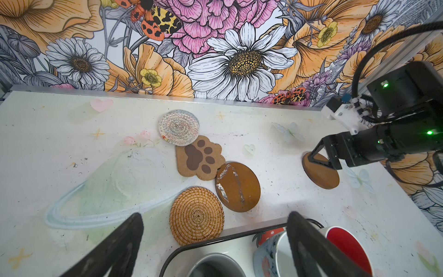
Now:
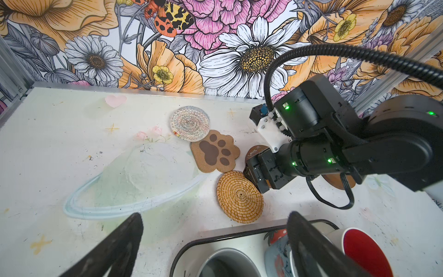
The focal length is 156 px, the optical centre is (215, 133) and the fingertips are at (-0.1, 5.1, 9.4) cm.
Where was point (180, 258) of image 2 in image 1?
[169, 264]
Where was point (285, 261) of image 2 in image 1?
[271, 262]
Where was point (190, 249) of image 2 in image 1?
[179, 254]
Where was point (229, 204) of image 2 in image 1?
[217, 208]
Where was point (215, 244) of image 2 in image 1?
[204, 249]
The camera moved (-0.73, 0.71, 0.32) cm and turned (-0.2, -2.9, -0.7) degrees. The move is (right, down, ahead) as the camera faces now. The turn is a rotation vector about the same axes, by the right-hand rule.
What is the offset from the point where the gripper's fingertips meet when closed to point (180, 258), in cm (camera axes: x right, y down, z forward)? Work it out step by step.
Same point in image 1: (169, 264)
Lens distortion: small
Without the rotation = (169, 264) rotated by (0.2, 2.9, 0.7) degrees = (176, 261)
Shift in x = 176 - 180 = -4 px, too small to triangulate
Depth ~ 24.9 cm
Right of the camera ~ -5.7 cm
Down from the camera ~ 18.7 cm
From the fingertips = (right, down, depth) - fingertips = (-5.7, 18.7, 24.9) - (-0.1, 5.1, 9.4) = (-5.6, 13.6, 15.5) cm
Between the fingers? no
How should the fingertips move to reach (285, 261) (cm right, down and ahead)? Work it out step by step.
Same point in image 1: (271, 262)
Lens distortion: small
Without the rotation = (271, 262) rotated by (0.2, 2.9, 0.7) degrees = (278, 264)
Shift in x = 278 - 285 = -7 px, too small to triangulate
Depth ~ 20.5 cm
Right of the camera ~ 9.2 cm
Down from the camera ~ 15.8 cm
From the fingertips = (right, down, depth) - fingertips = (9.2, 15.8, 20.5) - (-0.1, 5.1, 9.4) = (9.3, 10.7, 11.1) cm
Between the fingers? no
